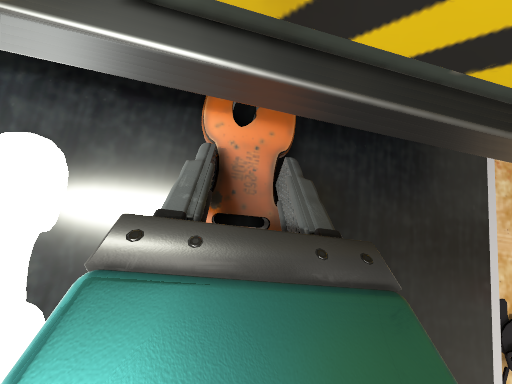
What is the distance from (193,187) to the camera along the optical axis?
0.310ft

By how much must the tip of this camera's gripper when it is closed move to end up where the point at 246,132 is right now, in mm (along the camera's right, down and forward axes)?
(-2, -28, 3)

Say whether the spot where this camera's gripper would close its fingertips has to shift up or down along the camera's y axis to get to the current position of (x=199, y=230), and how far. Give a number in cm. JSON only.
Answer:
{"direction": "down", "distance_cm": 3.4}

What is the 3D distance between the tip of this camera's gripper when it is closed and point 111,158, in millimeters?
112

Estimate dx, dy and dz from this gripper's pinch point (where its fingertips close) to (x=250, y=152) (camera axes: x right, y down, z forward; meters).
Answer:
(0.002, -0.011, 0.002)

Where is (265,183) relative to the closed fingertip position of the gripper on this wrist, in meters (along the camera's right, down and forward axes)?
(0.014, 0.014, 0.001)

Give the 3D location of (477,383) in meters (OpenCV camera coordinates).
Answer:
(0.218, 0.189, 0.186)

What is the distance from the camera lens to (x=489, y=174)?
0.220m

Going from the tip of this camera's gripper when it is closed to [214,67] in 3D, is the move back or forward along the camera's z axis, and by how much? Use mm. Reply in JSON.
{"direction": "back", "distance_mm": 76}

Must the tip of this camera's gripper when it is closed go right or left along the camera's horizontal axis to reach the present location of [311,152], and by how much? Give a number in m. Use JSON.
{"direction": "right", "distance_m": 0.060}

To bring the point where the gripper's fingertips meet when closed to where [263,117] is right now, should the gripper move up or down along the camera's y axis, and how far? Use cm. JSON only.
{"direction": "up", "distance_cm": 4.2}

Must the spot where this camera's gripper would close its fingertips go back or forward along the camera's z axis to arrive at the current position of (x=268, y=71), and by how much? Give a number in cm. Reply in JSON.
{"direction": "back", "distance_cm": 7.5}

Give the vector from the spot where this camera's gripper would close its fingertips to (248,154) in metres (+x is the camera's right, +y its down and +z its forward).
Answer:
(0.000, -0.010, 0.001)

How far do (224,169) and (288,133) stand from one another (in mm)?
63

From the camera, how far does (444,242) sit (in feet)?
0.649

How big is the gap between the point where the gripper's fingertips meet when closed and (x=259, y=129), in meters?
0.033

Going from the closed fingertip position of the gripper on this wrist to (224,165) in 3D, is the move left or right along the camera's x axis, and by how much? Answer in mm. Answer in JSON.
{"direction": "left", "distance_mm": 19}

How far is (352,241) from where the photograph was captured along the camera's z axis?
0.075m

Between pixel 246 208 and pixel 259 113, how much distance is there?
0.263 ft

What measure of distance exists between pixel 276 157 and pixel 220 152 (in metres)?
0.046
